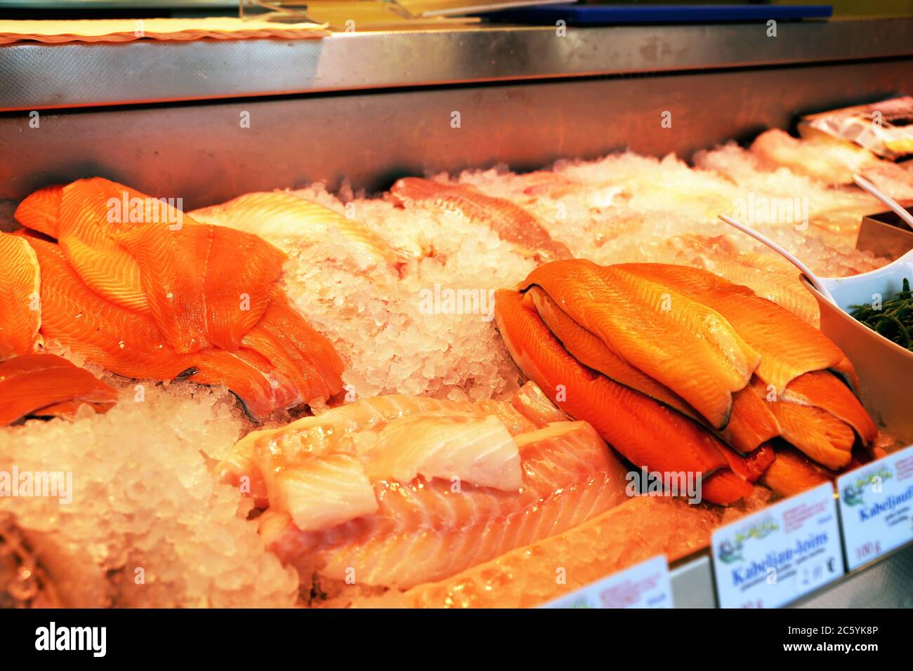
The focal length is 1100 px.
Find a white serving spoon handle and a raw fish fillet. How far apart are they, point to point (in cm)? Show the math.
White serving spoon handle: at (787, 255), depth ~ 111.8 cm
Raw fish fillet: at (458, 515), depth ~ 93.1 cm
Gap across the image ~ 40.8 cm
Depth gap = 111.8 - 93.1 = 18.7 cm
Distance = sqrt(gap across the image**2 + depth gap**2) = sqrt(40.8**2 + 18.7**2) = 44.9 cm
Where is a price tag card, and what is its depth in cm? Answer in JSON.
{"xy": [626, 589], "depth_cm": 75.8}
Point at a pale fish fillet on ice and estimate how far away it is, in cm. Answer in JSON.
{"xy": [575, 557], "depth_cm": 90.4}
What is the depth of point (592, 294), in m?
1.073
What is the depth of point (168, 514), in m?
0.873
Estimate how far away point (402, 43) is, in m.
1.445
